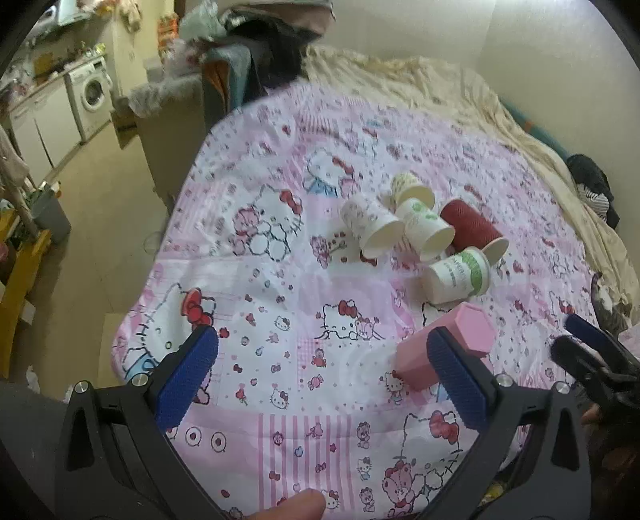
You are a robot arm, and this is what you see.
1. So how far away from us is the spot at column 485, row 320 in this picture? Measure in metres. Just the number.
0.181
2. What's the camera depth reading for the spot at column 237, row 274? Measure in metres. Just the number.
0.270
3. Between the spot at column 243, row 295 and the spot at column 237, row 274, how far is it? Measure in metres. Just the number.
0.026
